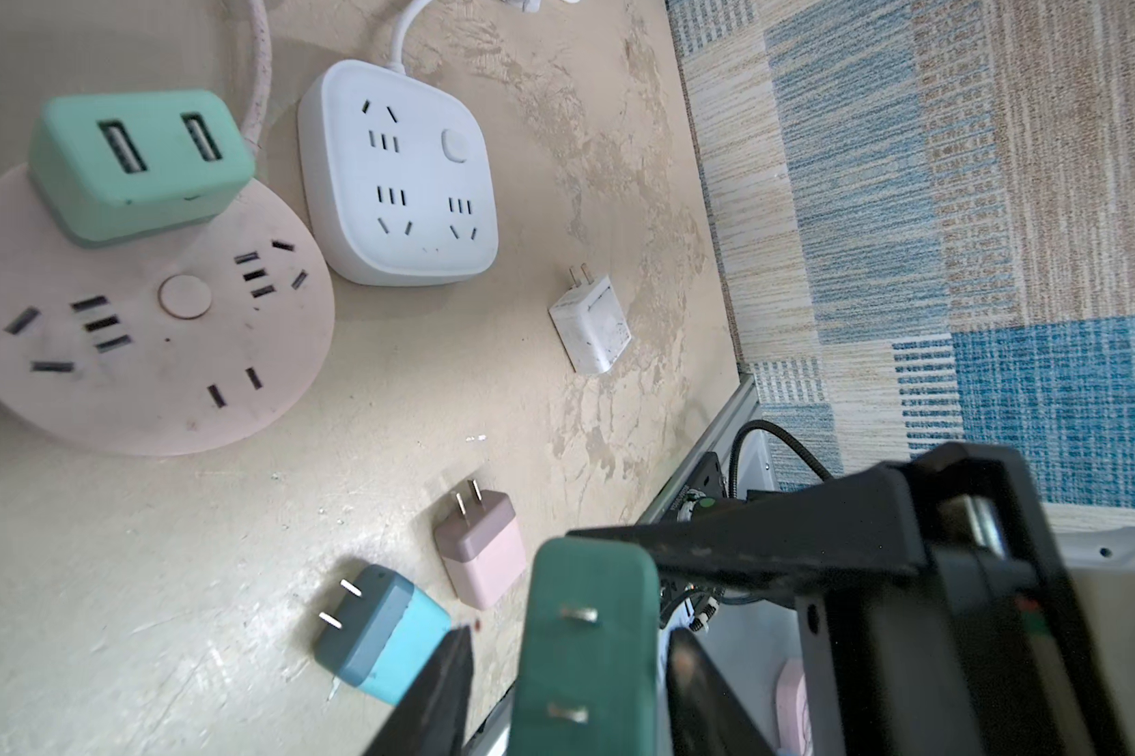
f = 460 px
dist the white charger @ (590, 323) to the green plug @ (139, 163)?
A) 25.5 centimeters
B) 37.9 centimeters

A)

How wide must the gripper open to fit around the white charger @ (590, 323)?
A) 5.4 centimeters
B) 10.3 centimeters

A)

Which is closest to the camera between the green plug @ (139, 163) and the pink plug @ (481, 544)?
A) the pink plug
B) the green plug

B)

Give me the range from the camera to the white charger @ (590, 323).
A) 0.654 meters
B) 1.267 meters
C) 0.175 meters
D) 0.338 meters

D)

